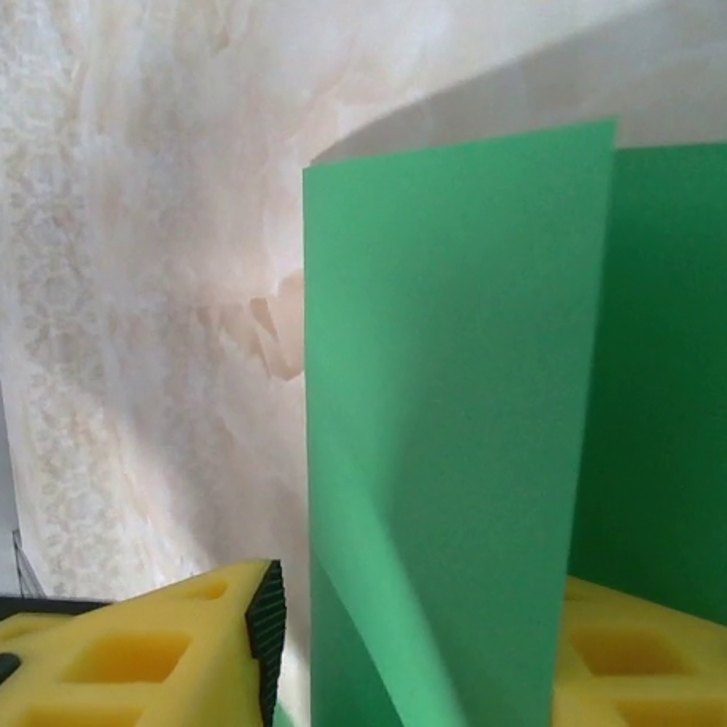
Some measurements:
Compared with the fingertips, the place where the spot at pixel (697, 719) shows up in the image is lower.
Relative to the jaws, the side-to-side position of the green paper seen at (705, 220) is 3.8 cm right.
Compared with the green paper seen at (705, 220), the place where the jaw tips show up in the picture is lower.
